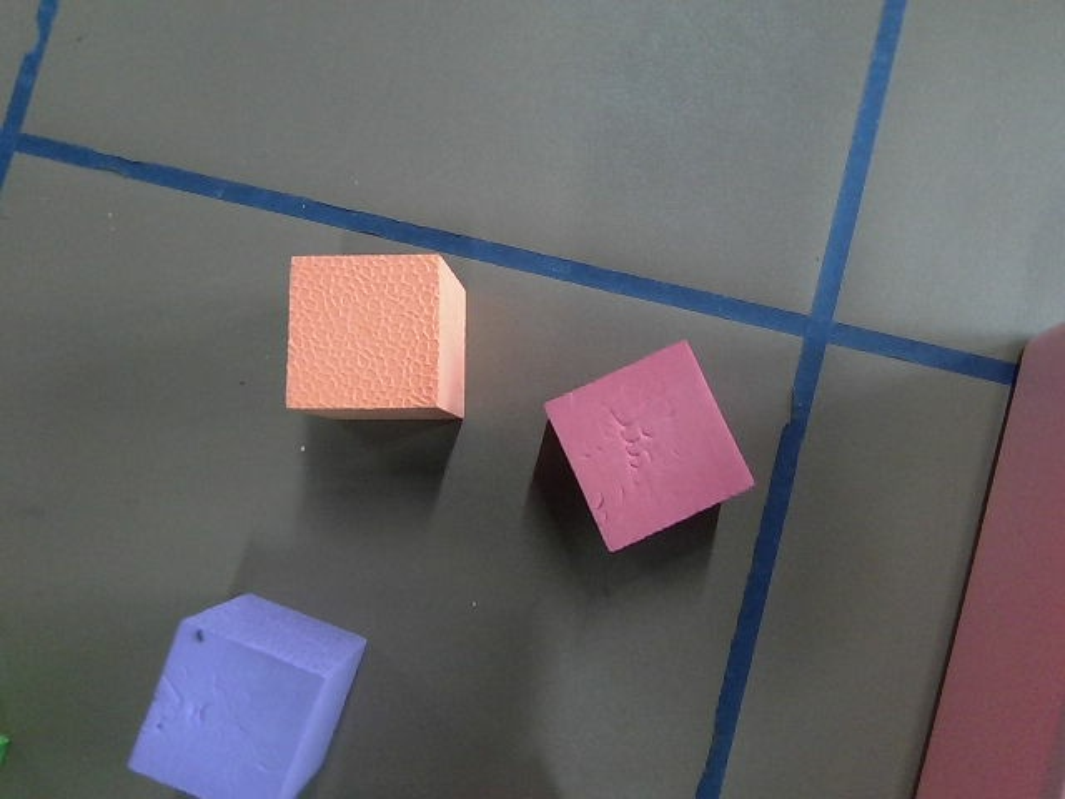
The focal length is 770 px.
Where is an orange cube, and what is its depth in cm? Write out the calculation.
Pixel: (375, 320)
Edges: (287, 334), (462, 337)
Apparent size = sqrt((462 - 287)^2 + (337 - 334)^2) = 175 px
Real size: about 7.2 cm
Distance from the camera = focal length * real size / apparent size = 770 * 7.2 / 175 = 31.7 cm
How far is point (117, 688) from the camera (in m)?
0.351
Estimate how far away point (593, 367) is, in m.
0.350
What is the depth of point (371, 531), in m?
0.350
